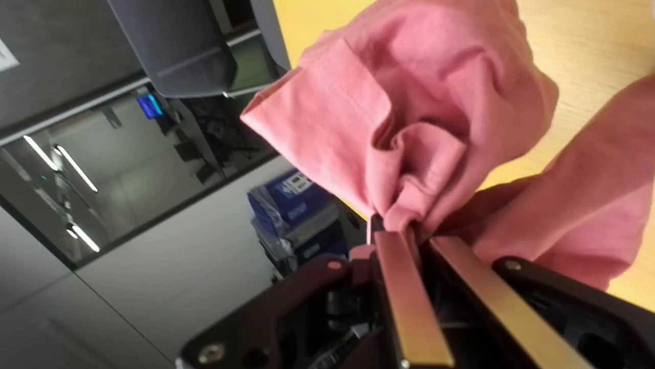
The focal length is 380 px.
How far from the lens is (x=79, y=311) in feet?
9.508

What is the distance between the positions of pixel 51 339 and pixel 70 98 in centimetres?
192.0

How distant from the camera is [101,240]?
115.08 inches

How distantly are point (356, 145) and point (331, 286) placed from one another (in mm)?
60

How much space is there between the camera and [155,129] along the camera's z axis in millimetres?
3040

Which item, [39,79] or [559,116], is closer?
[559,116]

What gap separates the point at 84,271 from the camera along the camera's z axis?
9.369ft

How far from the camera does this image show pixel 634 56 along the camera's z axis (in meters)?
0.258

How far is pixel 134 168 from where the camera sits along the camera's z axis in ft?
9.921

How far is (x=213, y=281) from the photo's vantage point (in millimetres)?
3485

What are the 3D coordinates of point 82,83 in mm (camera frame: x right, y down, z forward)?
(-1400, -583, 2135)

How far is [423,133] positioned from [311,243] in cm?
322.6

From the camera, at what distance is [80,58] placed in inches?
82.19

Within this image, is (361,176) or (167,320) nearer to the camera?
(361,176)

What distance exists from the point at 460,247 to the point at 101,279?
3.422m

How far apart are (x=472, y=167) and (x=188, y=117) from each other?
328.0 cm

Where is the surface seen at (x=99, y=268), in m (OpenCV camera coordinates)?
(-1.770, 0.635, 2.902)

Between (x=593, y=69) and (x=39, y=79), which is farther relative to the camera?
(x=39, y=79)

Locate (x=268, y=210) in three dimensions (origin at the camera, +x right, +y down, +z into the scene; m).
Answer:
(-0.495, 0.198, 3.106)

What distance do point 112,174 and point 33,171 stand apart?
0.495 m

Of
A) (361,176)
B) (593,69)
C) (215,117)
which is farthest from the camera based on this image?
(215,117)

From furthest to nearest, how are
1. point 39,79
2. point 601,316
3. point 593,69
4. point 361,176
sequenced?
1. point 39,79
2. point 593,69
3. point 361,176
4. point 601,316

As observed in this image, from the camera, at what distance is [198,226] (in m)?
3.220
